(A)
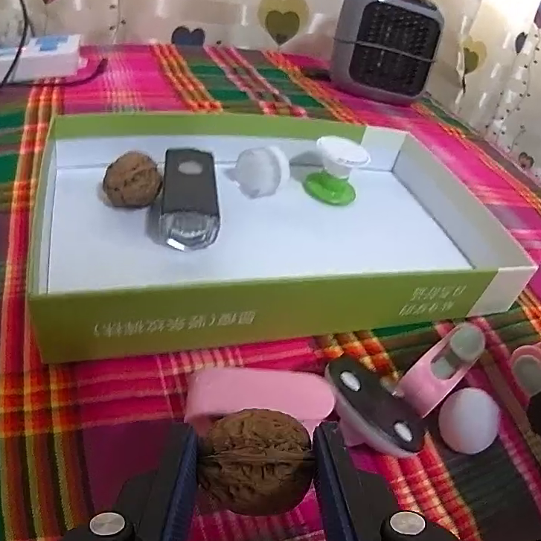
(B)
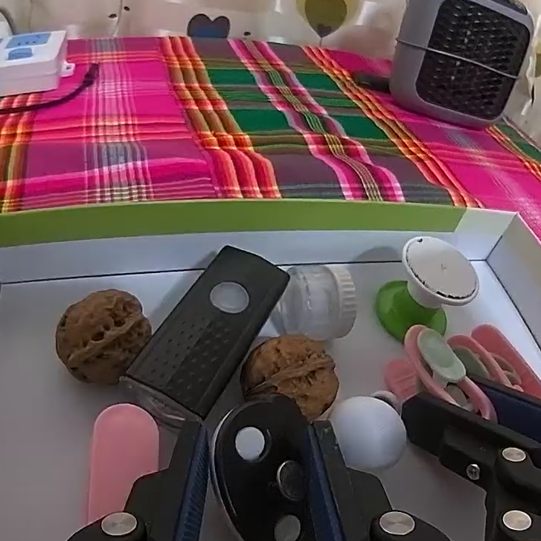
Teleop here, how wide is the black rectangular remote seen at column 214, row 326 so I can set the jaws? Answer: about 0.027 m
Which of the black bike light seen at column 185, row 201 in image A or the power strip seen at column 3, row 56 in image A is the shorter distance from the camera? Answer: the black bike light
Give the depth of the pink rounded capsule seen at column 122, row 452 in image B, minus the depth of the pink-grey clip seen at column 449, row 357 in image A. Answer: -0.066 m
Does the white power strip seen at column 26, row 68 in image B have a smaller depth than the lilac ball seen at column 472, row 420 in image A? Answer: nope
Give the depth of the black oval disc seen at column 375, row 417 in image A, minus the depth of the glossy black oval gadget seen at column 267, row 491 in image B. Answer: 0.034 m
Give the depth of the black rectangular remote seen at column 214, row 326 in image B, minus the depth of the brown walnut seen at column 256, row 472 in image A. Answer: 0.036 m
